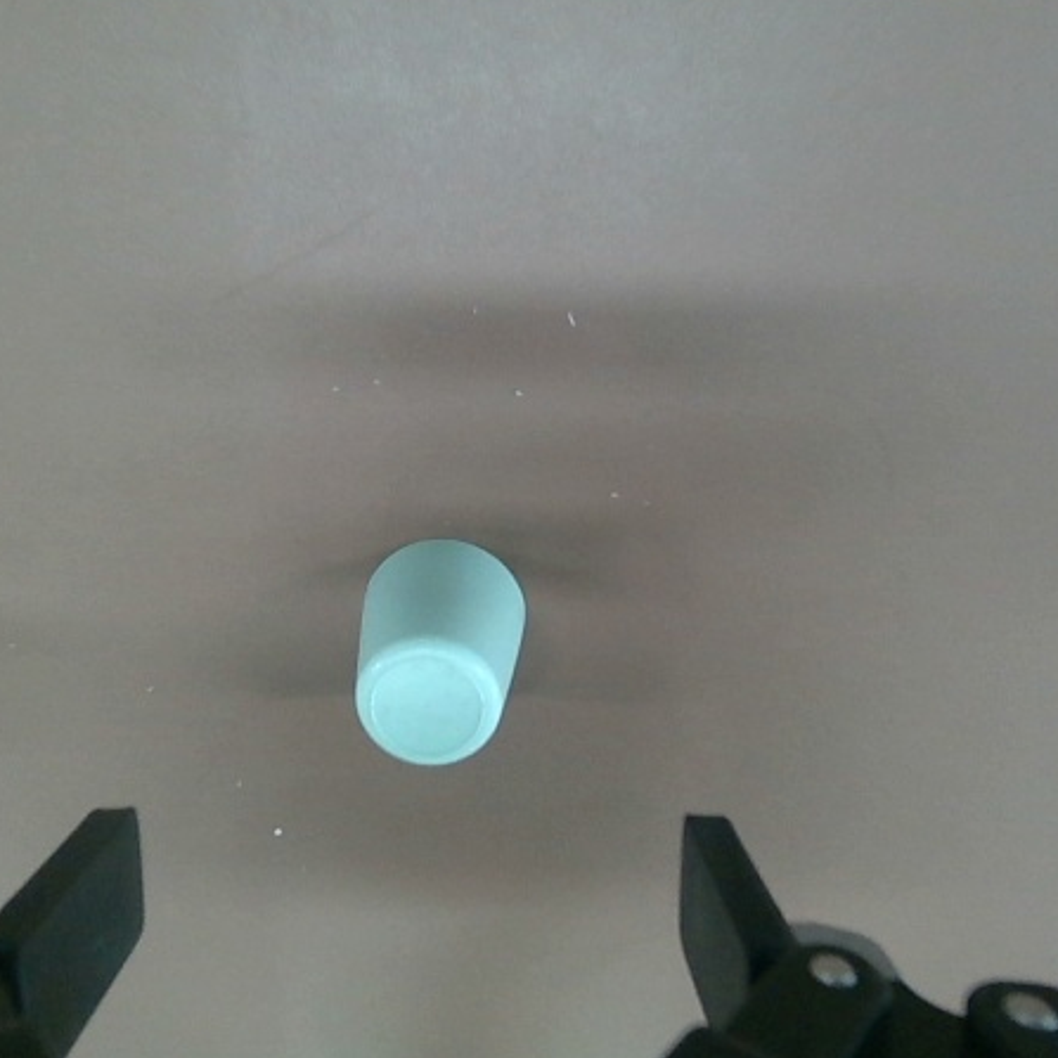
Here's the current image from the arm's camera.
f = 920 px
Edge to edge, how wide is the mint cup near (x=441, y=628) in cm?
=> 6.5
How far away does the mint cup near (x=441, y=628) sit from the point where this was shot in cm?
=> 35.5
